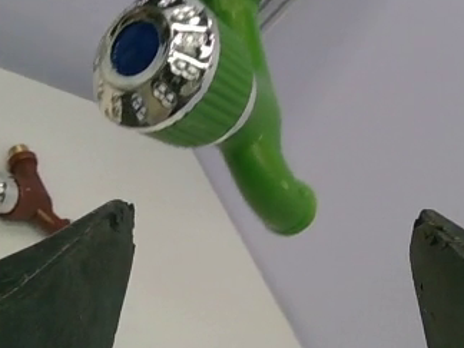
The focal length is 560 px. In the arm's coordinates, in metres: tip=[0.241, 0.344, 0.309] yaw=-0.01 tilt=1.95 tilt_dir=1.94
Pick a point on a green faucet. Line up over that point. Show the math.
Green faucet: pixel (194, 80)
Going straight down, the gripper lands: below the image
Error right in the image ≈ -0.038 m
Error up in the image ≈ 0.002 m
Image right, in the arm's axes = (cos(yaw), sin(yaw)) = (cos(-0.01), sin(-0.01)) = (1.000, -0.010)
Image up, in the arm's axes = (-sin(yaw), cos(yaw)) = (0.010, 1.000)
Move = error right × image right + error up × image up = -0.038 × (1.000, -0.010) + 0.002 × (0.010, 1.000) = (-0.038, 0.002) m
Target = tip + move = (0.241, 0.344) + (-0.038, 0.002) = (0.203, 0.346) m
Distance to move = √((-0.038)² + 0.002²) = 0.038 m
Lined up before the move (within 0.02 m)? 0.038 ≥ 0.02, so no
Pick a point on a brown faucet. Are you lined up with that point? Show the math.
Brown faucet: pixel (20, 198)
Going straight down, the gripper lands: below the image
Error right in the image ≈ -0.065 m
Error up in the image ≈ 0.303 m
Image right, in the arm's axes = (cos(yaw), sin(yaw)) = (cos(-0.01), sin(-0.01)) = (1.000, -0.010)
Image up, in the arm's axes = (-sin(yaw), cos(yaw)) = (0.010, 1.000)
Move = error right × image right + error up × image up = -0.065 × (1.000, -0.010) + 0.303 × (0.010, 1.000) = (-0.062, 0.304) m
Target = tip + move = (0.241, 0.344) + (-0.062, 0.304) = (0.179, 0.648) m
Distance to move = √((-0.062)² + 0.304²) = 0.310 m
Lined up (within 0.02 m)? 0.310 ≥ 0.02, so no
